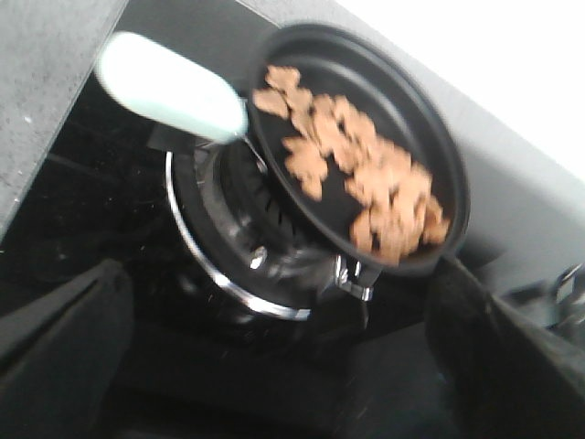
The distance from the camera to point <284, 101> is 11 inches.
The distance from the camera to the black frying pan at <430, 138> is 13 inches.
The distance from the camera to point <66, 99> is 11 inches.
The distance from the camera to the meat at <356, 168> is 11 inches.
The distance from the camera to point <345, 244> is 9 inches.
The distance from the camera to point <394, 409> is 12 inches.
